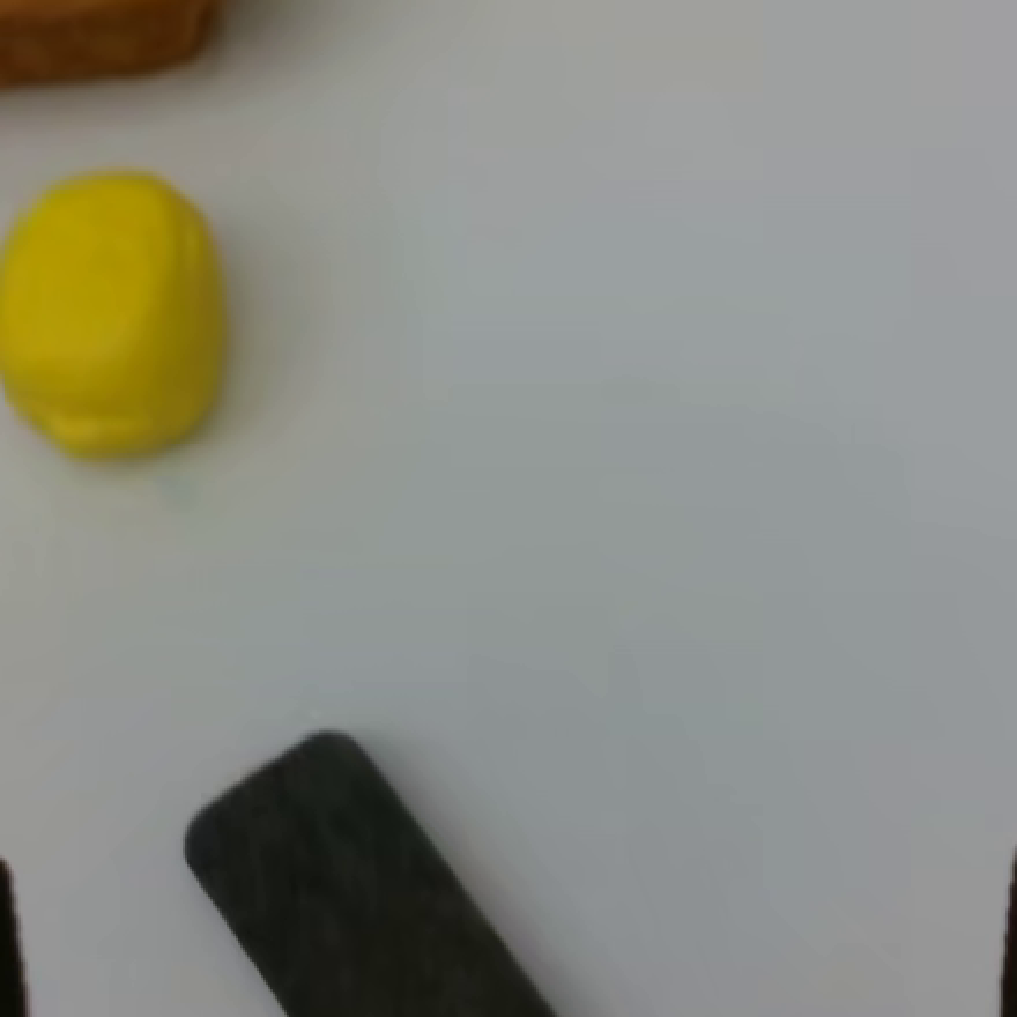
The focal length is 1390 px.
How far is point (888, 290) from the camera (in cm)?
40.5
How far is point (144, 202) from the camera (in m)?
0.365
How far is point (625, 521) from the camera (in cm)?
37.9
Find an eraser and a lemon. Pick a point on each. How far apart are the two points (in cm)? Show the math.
Eraser: at (387, 932), depth: about 32.0 cm
Lemon: at (109, 308), depth: about 35.0 cm
Gap across the image: about 16.4 cm
Depth gap = 35.0 - 32.0 = 3.0 cm
Total distance = sqrt(gap across the image^2 + depth gap^2) = sqrt(16.4^2 + 3.0^2) = 16.7 cm
